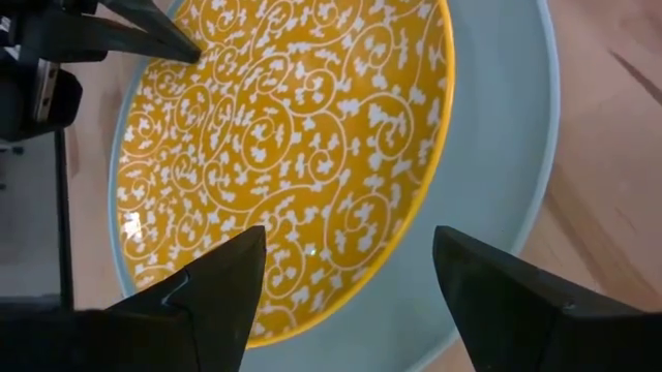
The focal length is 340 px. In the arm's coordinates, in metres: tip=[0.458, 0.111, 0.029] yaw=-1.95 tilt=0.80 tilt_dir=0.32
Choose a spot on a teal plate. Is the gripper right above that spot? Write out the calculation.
Teal plate: pixel (389, 331)
Going straight down, the gripper lands at: (377, 242)
Offset right in the picture ≈ 0.002 m
Offset up in the picture ≈ -0.029 m
Picture right, in the arm's axes = (cos(yaw), sin(yaw)) = (cos(-1.95), sin(-1.95)) = (-0.370, -0.929)
Picture up, in the arm's axes = (-sin(yaw), cos(yaw)) = (0.929, -0.370)
Move = offset right × picture right + offset up × picture up = 0.002 × (-0.370, -0.929) + (-0.029) × (0.929, -0.370) = (-0.028, 0.009) m
Target = tip + move = (0.458, 0.111) + (-0.028, 0.009) = (0.430, 0.120) m
Distance to move = √((-0.028)² + 0.009²) = 0.029 m
Lined up (within 0.02 m)? 0.029 ≥ 0.02, so no
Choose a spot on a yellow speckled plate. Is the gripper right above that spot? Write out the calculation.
Yellow speckled plate: pixel (281, 135)
Going straight down, the gripper lands at: (377, 242)
Offset right in the picture ≈ -0.054 m
Offset up in the picture ≈ 0.054 m
Picture right, in the arm's axes = (cos(yaw), sin(yaw)) = (cos(-1.95), sin(-1.95)) = (-0.370, -0.929)
Picture up, in the arm's axes = (-sin(yaw), cos(yaw)) = (0.929, -0.370)
Move = offset right × picture right + offset up × picture up = -0.054 × (-0.370, -0.929) + 0.054 × (0.929, -0.370) = (0.070, 0.030) m
Target = tip + move = (0.458, 0.111) + (0.070, 0.030) = (0.528, 0.141) m
Distance to move = √(0.070² + 0.030²) = 0.076 m
Lined up (within 0.02 m)? 0.076 ≥ 0.02, so no
